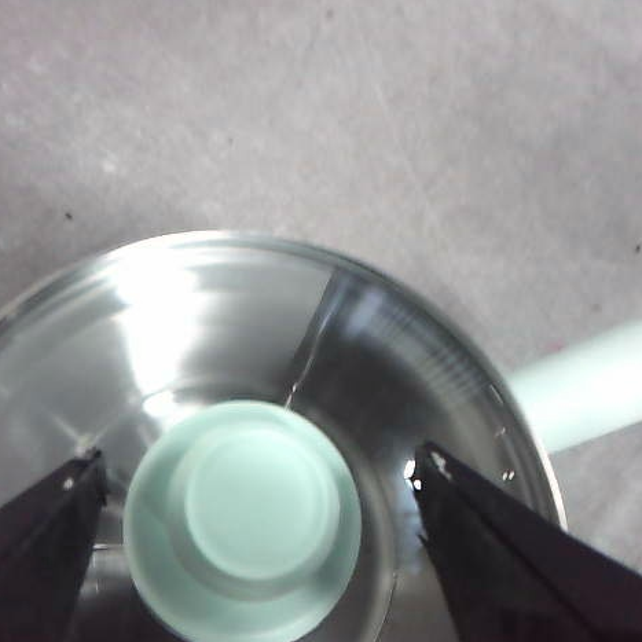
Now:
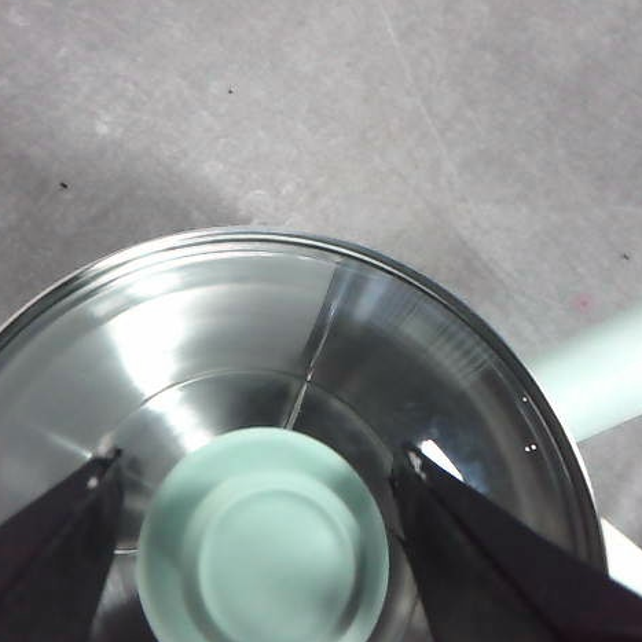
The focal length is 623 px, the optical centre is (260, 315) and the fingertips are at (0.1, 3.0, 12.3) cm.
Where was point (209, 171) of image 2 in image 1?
[207, 210]
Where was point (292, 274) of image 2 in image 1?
[288, 280]
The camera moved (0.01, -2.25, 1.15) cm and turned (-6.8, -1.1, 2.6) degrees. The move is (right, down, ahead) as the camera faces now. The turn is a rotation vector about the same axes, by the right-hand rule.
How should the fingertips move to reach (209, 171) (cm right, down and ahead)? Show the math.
Same point in image 1: (207, 210)
Lens distortion: small
Corrected for the turn = (207, 210) rotated by (6.8, 1.1, -2.6) degrees = (211, 135)
Disparity in y = 135 − 171 = -36 px
Pixels from centre = 135 − 315 = -180 px
Depth = (focal length × move down − pixels from centre × move ahead) ÷ disparity = (623 × (-2.25) − (-180) × 1.15) ÷ (-36) = (-1401.75 − (-207)) ÷ (-36) = -1194.75 ÷ (-36) = 33.2 cm
Right of the camera = (x − centre x) × depth ÷ focal length = (209 − 260) × 33.2 ÷ 623 = -2.7 cm
Down from the camera = (y − centre y) × depth ÷ focal length = (171 − 315) × 33.2 ÷ 623 = -7.7 cm
Offset = (right, down, depth) − fingertips = (-2.7, -7.7, 33.2) − (0.1, 3.0, 12.3) = (-2.8, -10.7, 20.9) cm
Would the fingertips close on that exact spot? no
